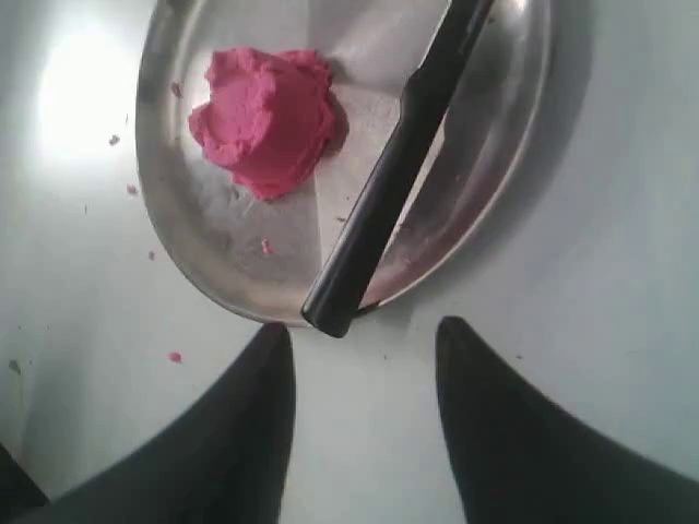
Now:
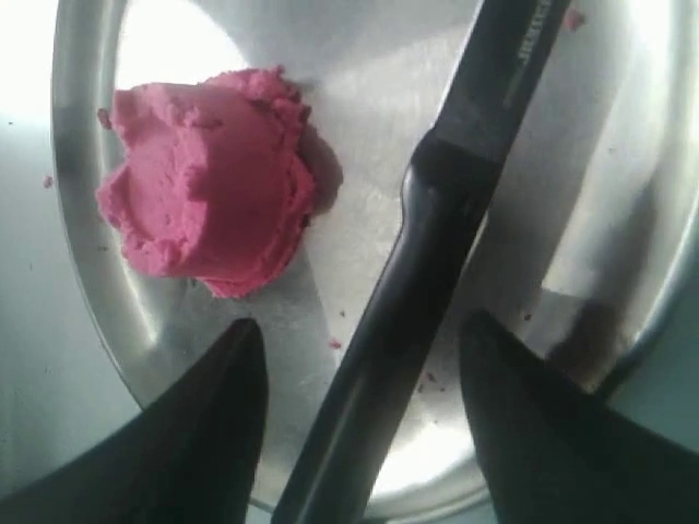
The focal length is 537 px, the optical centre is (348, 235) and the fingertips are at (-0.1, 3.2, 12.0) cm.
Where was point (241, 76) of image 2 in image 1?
[292, 53]
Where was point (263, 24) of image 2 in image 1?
[306, 22]
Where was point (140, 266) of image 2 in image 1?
[217, 160]
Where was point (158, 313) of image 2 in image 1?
[210, 216]
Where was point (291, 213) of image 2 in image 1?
[318, 135]
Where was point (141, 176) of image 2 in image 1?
[220, 107]
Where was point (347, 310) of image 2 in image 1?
[351, 195]
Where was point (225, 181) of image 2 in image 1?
[284, 104]
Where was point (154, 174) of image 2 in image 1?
[231, 104]
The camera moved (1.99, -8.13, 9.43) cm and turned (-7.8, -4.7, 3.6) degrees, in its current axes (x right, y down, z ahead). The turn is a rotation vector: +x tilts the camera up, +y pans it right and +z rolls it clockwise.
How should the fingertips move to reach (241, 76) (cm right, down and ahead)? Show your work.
In image 1: (292, 53)
Lens distortion: small
Without the rotation = (292, 53) rotated by (7.8, 4.7, -3.6) degrees = (320, -29)
Shift in y = -29 - 76 = -105 px
Pixels from centre = -29 - 235 = -264 px
Depth = (focal length · move down - pixels from centre · move ahead) / shift = (537 · (-8.13) - (-264) · 9.43) / (-105) = (-4365.81 - (-2489.52)) / (-105) = -1876.29 / (-105) = 17.9 cm
Right of the camera = (x - centre x) · depth / focal length = (241 - 348) · 17.9 / 537 = -3.6 cm
Down from the camera = (y - centre y) · depth / focal length = (76 - 235) · 17.9 / 537 = -5.3 cm
From the fingertips = (right, down, depth) - fingertips = (-3.6, -5.3, 17.9) - (-0.1, 3.2, 12.0) = (-3.5, -8.5, 5.9) cm
Between the fingers? no
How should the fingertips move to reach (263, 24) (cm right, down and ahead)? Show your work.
In image 1: (306, 22)
Lens distortion: small
Without the rotation = (306, 22) rotated by (7.8, 4.7, -3.6) degrees = (332, -65)
Shift in y = -65 - 24 = -89 px
Pixels from centre = -65 - 235 = -300 px
Depth = (focal length · move down - pixels from centre · move ahead) / shift = (537 · (-8.13) - (-300) · 9.43) / (-89) = (-4365.81 - (-2829)) / (-89) = -1536.81 / (-89) = 17.3 cm
Right of the camera = (x - centre x) · depth / focal length = (263 - 348) · 17.3 / 537 = -2.7 cm
Down from the camera = (y - centre y) · depth / focal length = (24 - 235) · 17.3 / 537 = -6.8 cm
From the fingertips = (right, down, depth) - fingertips = (-2.7, -6.8, 17.3) - (-0.1, 3.2, 12.0) = (-2.6, -10.0, 5.3) cm
Between the fingers? no
